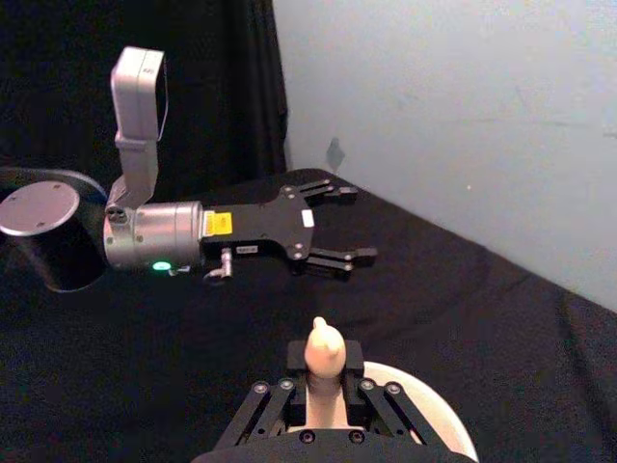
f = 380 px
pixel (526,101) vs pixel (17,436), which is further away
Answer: pixel (526,101)
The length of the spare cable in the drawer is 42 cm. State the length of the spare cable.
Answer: 42 cm
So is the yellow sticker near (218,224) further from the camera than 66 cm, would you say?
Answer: no
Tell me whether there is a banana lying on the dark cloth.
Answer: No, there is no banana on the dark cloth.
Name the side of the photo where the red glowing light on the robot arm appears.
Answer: The glowing light on the arm is green rather than red, and it's on the left side of the photo.
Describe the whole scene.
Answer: A silvery robot arm with a black two-fingered gripper reaches over a surface covered in black cloth, with a pale wall on the right and a dark curtain behind. In the foreground, another black gripper holds a pale object with a rounded top, and a whitish round shape is visible beneath it.
